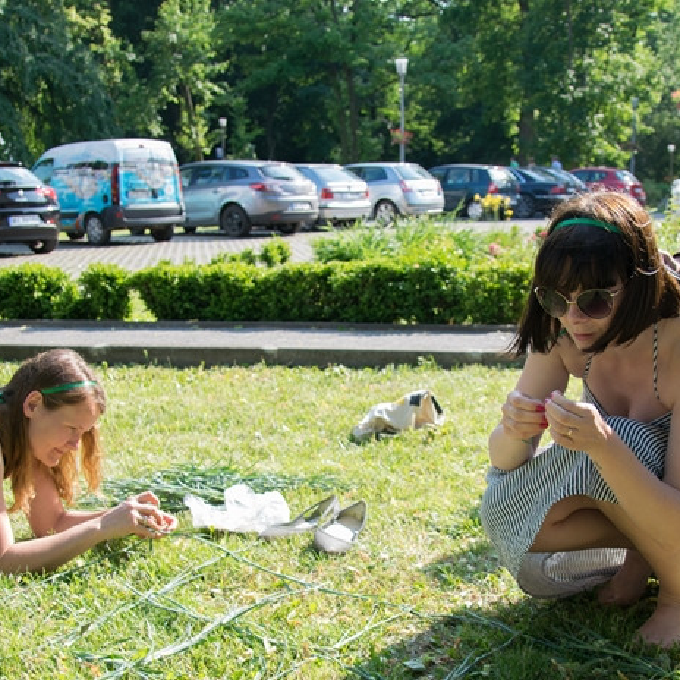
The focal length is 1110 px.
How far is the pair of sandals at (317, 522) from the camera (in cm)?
415.6
